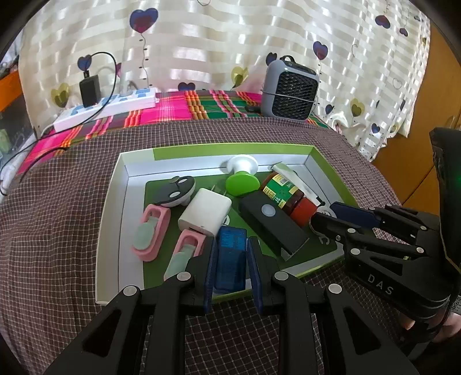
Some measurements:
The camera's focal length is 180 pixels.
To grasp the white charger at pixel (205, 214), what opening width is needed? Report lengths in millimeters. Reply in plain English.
Measured across, the white charger at pixel (205, 214) comes to 32 millimeters.
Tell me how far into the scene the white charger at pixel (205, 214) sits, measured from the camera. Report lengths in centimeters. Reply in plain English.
Along the camera's viewing axis, the white charger at pixel (205, 214) is 13.9 centimeters out.
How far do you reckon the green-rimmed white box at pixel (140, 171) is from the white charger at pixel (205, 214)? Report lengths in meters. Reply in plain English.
The 3D distance between the green-rimmed white box at pixel (140, 171) and the white charger at pixel (205, 214) comes to 0.096 meters.
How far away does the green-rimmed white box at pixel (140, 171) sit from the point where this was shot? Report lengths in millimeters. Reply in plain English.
In this image, the depth of the green-rimmed white box at pixel (140, 171) is roughly 176 millimeters.
